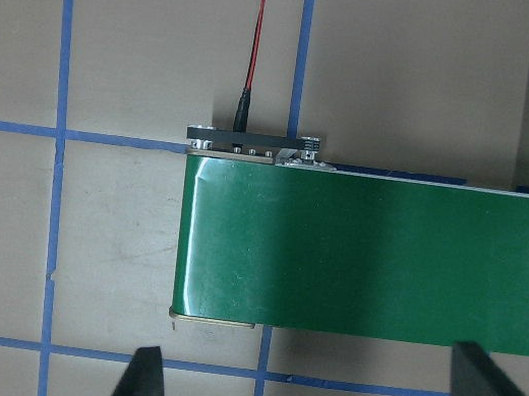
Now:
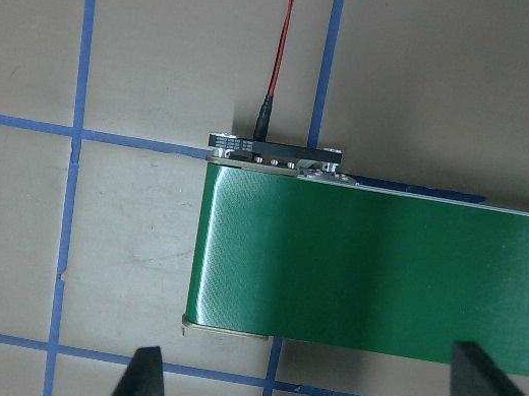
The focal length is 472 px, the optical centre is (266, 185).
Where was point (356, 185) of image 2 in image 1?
[335, 170]
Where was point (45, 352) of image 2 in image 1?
[38, 352]
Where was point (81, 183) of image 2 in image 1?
[67, 183]
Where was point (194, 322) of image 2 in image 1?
[181, 313]
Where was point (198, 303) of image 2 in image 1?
[185, 295]
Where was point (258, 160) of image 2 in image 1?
[237, 150]
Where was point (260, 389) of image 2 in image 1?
[253, 380]
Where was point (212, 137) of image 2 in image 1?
[189, 129]
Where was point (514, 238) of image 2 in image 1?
[492, 216]
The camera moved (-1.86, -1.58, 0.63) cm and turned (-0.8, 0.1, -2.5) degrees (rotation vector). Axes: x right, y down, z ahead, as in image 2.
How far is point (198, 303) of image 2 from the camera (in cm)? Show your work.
Same point in image 1: (185, 295)
Lens distortion: small
Without the rotation = (185, 295) rotated by (0.8, -0.1, 2.5) degrees = (180, 284)
Shift in y = 284 - 303 = -19 px
Pixels from centre = 284 - 185 = 99 px
Depth = (focal length * move down - pixels from centre * move ahead) / shift = (472 * (-1.58) - 99 * 0.63) / (-19) = (-745.76 - 62.37) / (-19) = -808.13 / (-19) = 42.5 cm
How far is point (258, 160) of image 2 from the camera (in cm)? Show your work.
Same point in image 1: (237, 150)
Lens distortion: small
Without the rotation = (237, 150) rotated by (0.8, -0.1, 2.5) degrees = (238, 142)
Shift in x = 238 - 258 = -20 px
Pixels from centre = 238 - 266 = -28 px
Depth = (focal length * move right - pixels from centre * move ahead) / shift = (472 * (-1.86) - (-28) * 0.63) / (-20) = (-877.92 - (-17.64)) / (-20) = -860.28 / (-20) = 43.0 cm
